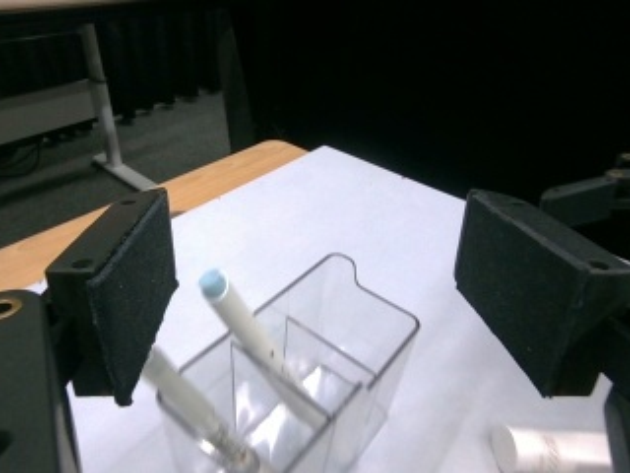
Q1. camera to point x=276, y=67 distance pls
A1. about 118.8 cm

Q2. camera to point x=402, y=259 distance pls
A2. about 42.0 cm

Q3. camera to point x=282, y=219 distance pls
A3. about 45.6 cm

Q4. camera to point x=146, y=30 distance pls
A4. about 215.5 cm

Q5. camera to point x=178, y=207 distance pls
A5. about 48.6 cm

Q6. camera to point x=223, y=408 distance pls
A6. about 20.3 cm

